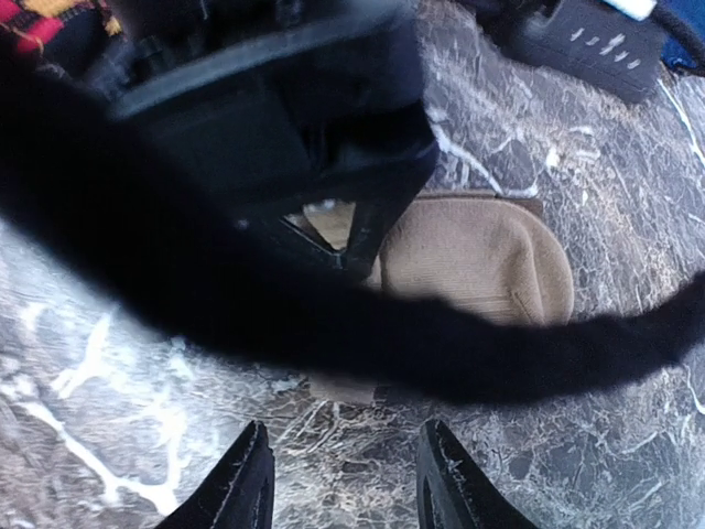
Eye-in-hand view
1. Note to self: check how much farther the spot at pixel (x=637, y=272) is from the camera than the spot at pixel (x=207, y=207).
121 millimeters
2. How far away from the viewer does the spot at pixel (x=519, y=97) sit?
189 millimeters
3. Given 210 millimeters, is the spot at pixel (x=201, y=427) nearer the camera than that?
yes
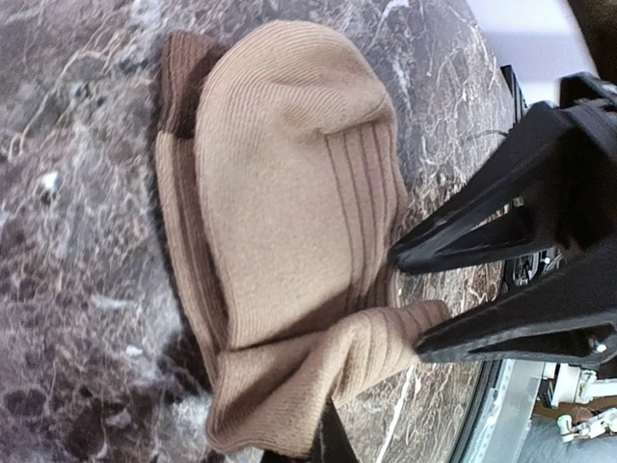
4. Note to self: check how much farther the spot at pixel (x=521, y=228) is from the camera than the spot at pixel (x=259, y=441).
52 millimeters
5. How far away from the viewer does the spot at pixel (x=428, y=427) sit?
170 millimeters
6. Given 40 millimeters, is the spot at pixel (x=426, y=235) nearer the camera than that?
no
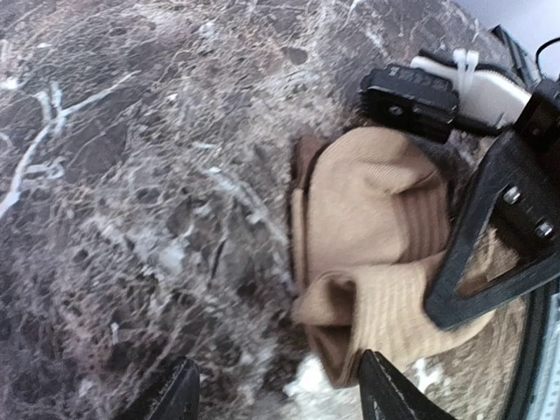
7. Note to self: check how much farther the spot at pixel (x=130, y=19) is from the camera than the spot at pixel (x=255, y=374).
28 millimeters
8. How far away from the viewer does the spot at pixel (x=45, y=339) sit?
92 millimeters
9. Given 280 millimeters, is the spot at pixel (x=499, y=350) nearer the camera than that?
yes
